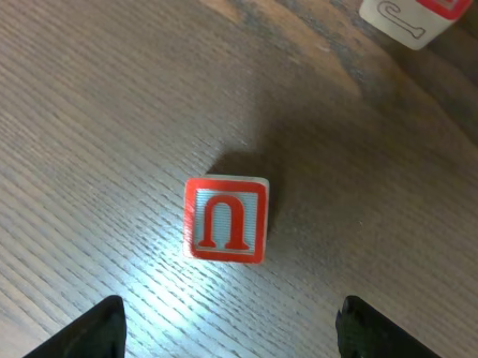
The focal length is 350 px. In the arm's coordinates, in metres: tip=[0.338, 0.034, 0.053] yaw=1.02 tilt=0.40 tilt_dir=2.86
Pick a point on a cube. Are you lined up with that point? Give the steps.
Cube: pixel (227, 198)
Where the gripper would land: (242, 257)
Error right in the image ≈ -0.003 m
Error up in the image ≈ 0.030 m
Image right, in the arm's axes = (cos(yaw), sin(yaw)) = (cos(1.02), sin(1.02)) = (0.523, 0.852)
Image up, in the arm's axes = (-sin(yaw), cos(yaw)) = (-0.852, 0.523)
Move = error right × image right + error up × image up = -0.003 × (0.523, 0.852) + 0.030 × (-0.852, 0.523) = (-0.027, 0.013) m
New position = tip + move = (0.338, 0.034) + (-0.027, 0.013) = (0.311, 0.047) m
Distance to move = √((-0.027)² + 0.013²) = 0.030 m
Lined up (within 0.02 m)? 0.030 ≥ 0.02, so no
